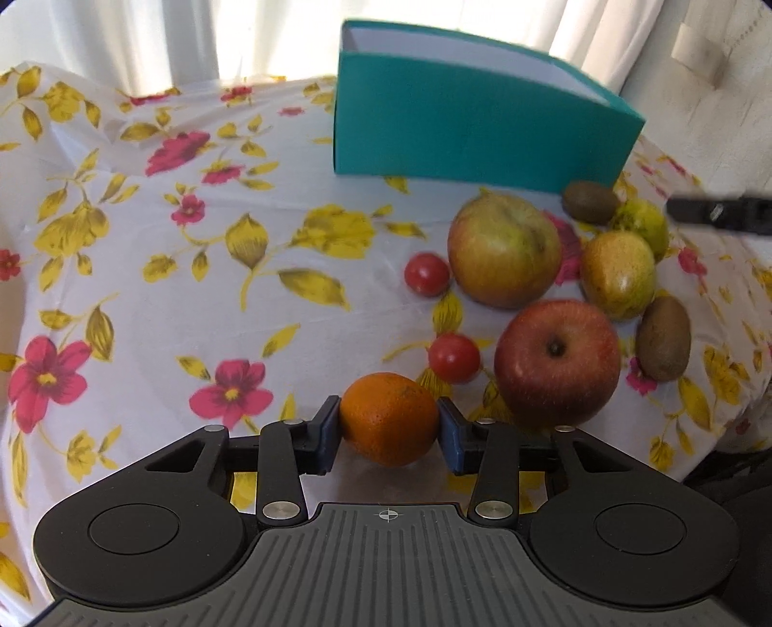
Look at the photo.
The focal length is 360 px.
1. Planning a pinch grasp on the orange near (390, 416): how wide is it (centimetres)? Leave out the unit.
3.6
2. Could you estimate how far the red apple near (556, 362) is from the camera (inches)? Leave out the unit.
5.8
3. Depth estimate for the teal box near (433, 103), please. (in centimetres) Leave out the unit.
23.3
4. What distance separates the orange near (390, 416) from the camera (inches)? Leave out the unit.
4.6
